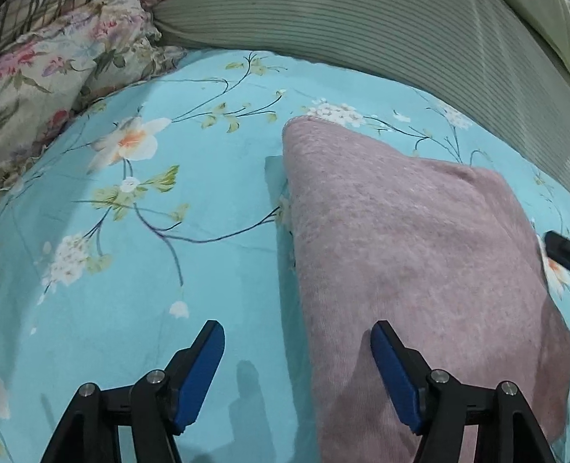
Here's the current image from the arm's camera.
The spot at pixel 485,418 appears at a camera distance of 49 millimetres.
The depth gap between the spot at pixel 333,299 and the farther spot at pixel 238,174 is 96 millimetres.
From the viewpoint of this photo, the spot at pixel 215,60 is 353 millimetres away.
